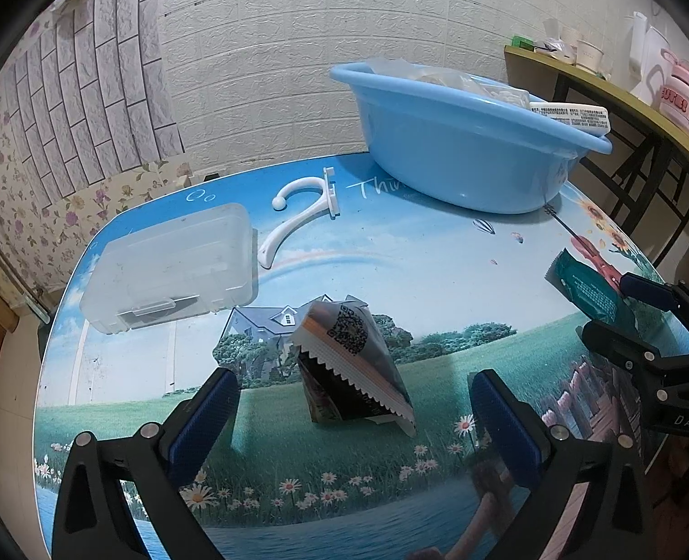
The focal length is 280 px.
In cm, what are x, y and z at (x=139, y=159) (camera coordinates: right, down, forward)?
(-57.1, -33.9, 56.4)

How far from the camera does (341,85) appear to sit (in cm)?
56.4

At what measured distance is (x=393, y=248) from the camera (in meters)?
0.170

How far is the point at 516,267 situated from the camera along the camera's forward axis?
159mm

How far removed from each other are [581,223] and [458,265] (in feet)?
0.596

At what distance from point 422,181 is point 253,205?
132 millimetres

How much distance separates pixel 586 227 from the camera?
0.199 metres

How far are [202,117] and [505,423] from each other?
2.537 ft

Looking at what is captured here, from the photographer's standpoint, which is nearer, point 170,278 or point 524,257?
point 170,278

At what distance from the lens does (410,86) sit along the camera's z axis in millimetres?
118

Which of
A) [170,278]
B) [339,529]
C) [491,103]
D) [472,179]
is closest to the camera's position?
[339,529]

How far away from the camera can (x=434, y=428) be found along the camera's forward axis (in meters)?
0.098

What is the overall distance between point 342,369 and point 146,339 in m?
0.122

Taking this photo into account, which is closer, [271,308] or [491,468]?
[491,468]

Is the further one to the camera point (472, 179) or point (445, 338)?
point (472, 179)

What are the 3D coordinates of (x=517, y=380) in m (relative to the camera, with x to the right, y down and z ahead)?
(0.083, 0.048, 0.109)

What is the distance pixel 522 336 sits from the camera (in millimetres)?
125

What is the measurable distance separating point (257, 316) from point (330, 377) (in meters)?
0.068

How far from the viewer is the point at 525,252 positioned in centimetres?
17.0

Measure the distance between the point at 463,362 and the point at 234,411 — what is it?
10.5 cm

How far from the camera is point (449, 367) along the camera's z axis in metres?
0.117

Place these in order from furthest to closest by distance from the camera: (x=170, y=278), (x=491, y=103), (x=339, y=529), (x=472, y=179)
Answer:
1. (x=472, y=179)
2. (x=170, y=278)
3. (x=491, y=103)
4. (x=339, y=529)

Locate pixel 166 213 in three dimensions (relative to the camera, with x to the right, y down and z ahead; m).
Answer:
(-0.165, -0.063, 0.216)
